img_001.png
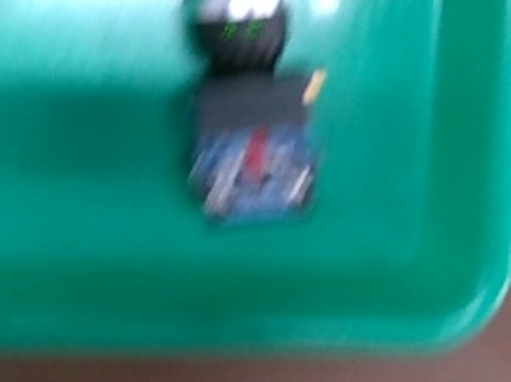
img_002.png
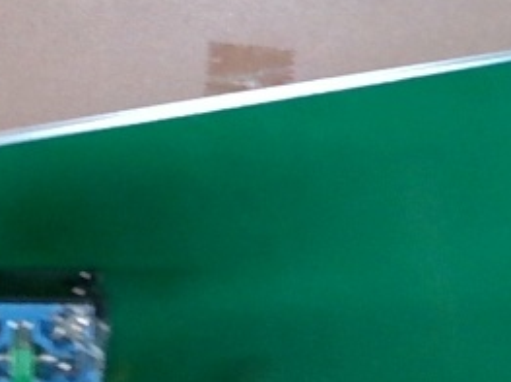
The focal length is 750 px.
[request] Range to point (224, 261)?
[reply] about 19.5 cm
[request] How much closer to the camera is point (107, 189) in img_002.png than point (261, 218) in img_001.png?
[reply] 3.5 cm
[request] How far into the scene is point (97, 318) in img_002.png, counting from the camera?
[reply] about 16.6 cm
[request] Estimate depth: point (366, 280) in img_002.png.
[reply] about 20.0 cm
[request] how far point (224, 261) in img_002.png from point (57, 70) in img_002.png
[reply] about 10.1 cm
